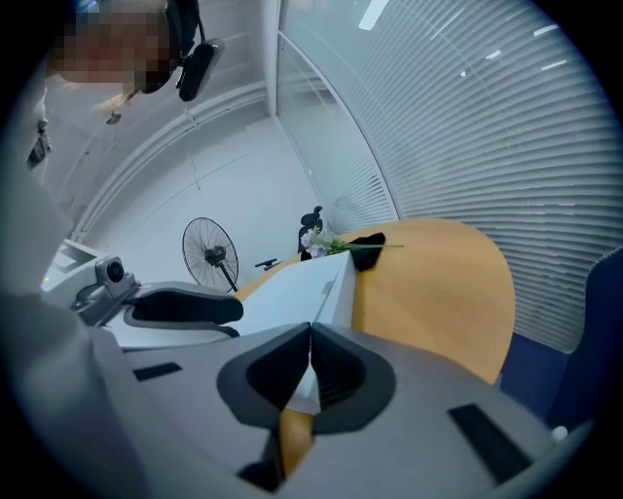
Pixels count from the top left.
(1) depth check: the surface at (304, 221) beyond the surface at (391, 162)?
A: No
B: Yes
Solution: B: Yes
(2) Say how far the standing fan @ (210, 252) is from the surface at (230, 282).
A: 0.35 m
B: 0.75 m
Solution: A: 0.35 m
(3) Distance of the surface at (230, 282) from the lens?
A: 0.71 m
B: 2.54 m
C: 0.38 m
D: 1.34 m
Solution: D: 1.34 m
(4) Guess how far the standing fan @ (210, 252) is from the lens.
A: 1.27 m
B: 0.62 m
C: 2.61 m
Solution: A: 1.27 m
